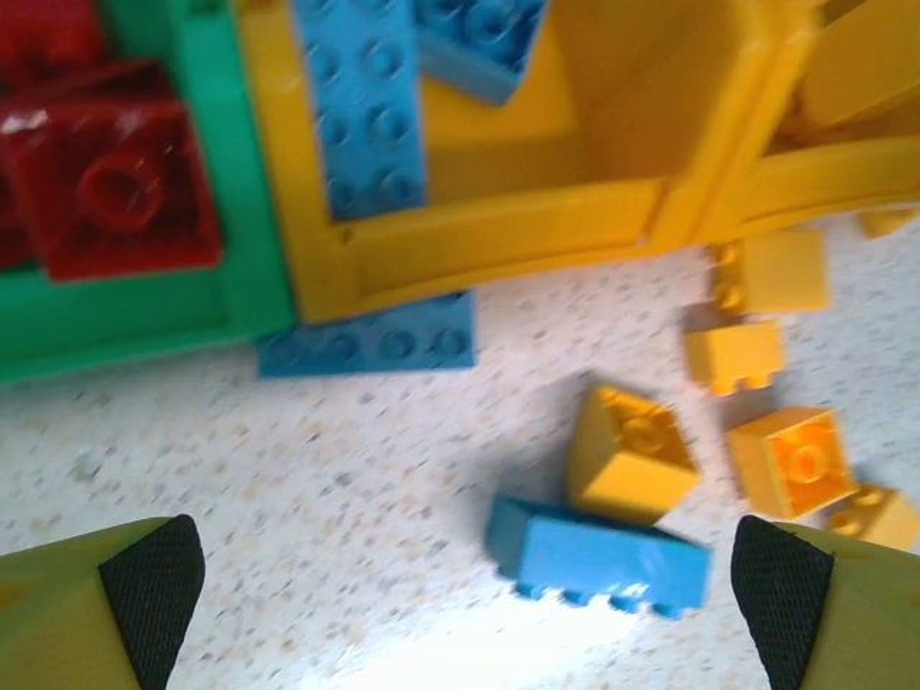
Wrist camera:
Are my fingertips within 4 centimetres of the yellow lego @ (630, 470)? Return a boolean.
False
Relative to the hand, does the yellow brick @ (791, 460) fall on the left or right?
Right
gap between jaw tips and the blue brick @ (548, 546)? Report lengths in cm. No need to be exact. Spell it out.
Seven centimetres
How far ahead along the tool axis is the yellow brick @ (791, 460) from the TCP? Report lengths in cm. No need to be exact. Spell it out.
Nine centimetres
